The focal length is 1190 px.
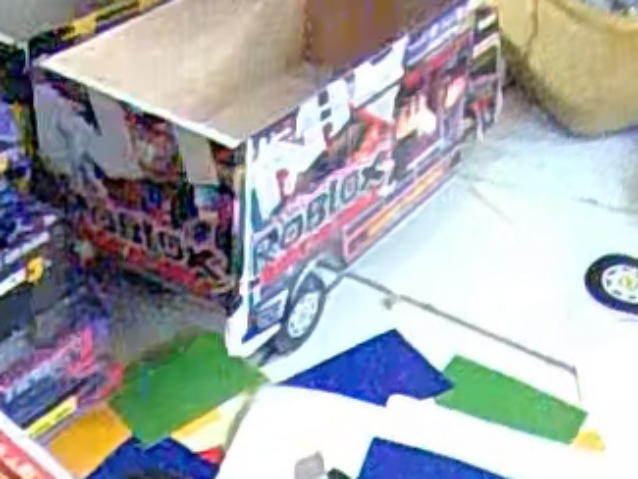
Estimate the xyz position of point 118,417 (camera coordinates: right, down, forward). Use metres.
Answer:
(-0.110, 0.098, 0.670)

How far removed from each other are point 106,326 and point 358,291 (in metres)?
0.182

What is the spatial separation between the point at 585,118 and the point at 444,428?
292 millimetres

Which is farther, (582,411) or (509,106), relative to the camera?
(509,106)

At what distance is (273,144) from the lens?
0.577 meters

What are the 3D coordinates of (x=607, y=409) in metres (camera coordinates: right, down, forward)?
(0.167, 0.099, 0.681)

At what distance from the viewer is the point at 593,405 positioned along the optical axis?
0.683 m

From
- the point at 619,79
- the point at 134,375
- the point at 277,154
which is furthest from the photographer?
the point at 619,79

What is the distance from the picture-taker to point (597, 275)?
0.754 metres

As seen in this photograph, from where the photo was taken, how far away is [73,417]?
0.643m

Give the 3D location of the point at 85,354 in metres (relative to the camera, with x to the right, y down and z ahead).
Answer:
(-0.119, 0.059, 0.625)

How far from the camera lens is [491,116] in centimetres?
83.3

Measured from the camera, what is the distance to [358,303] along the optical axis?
74.8 centimetres

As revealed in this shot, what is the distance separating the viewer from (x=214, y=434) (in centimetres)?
66.9

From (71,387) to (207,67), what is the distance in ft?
0.808

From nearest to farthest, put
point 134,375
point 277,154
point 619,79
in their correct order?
point 277,154 < point 134,375 < point 619,79

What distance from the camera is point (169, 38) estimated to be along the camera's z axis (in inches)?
29.07

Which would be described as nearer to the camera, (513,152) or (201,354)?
(201,354)

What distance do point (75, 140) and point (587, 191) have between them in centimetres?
36.8

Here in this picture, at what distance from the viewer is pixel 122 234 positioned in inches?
24.26

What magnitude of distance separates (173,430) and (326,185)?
16.2 centimetres

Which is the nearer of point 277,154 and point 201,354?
point 277,154

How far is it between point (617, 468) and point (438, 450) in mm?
100
